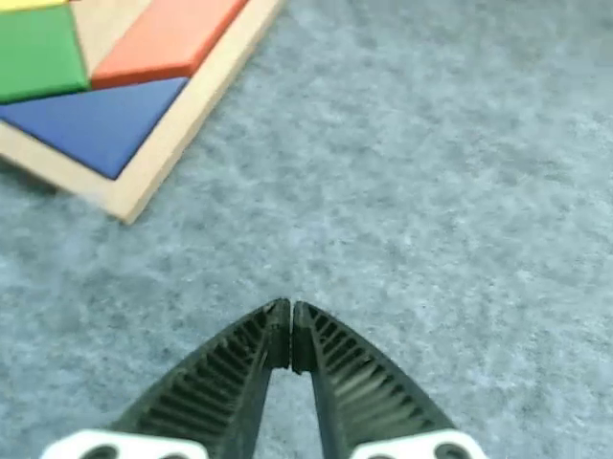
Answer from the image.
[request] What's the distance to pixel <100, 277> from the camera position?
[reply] 14.0 centimeters.
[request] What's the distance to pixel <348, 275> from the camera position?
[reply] 15.5 centimeters.
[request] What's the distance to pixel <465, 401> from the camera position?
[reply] 14.9 centimeters.
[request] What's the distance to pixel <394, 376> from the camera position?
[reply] 9.3 centimeters.
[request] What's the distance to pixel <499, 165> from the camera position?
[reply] 17.9 centimeters.
